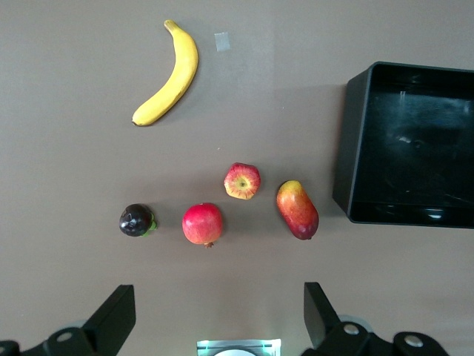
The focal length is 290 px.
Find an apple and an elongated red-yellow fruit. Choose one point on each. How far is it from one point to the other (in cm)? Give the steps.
Apple: pixel (242, 178), depth ≈ 51.0 cm
Elongated red-yellow fruit: pixel (298, 211), depth ≈ 53.0 cm
Offset across the image ≈ 12.1 cm
Depth offset = 53.0 - 51.0 = 2.0 cm
Straight-line distance = √(offset across the image² + depth offset²) = √(12.1² + 2.0²) = 12.3 cm
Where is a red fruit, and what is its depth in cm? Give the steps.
Position in the image: (203, 218)
Edges: (196, 243), (209, 203)
Size in pixels = √((209 - 196)² + (243 - 203)²) = 42 px
Real size ≈ 7.8 cm
Distance from the camera = focal length · real size / size in pixels = 290 · 7.8 / 42 = 53.9 cm
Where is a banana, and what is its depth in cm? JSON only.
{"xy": [160, 103], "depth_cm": 50.1}
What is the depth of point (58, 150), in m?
0.553
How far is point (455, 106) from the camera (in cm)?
53.4
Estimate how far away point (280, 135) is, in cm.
54.9
